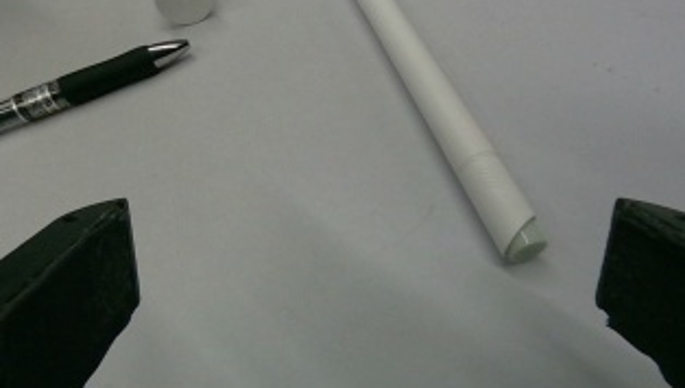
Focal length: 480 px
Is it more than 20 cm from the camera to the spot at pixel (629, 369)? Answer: nope
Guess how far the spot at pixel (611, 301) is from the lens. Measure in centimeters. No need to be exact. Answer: Roughly 9 cm from the viewpoint.
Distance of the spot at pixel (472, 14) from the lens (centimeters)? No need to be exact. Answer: About 19 cm from the camera.
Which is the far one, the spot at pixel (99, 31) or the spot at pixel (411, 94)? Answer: The spot at pixel (99, 31) sits farther back.
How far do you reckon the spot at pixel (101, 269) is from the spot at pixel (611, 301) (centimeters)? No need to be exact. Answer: About 9 cm apart.
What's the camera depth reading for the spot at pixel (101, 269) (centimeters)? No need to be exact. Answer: About 7 cm.
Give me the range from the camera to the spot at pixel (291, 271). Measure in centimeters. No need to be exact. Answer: It's about 14 cm away.
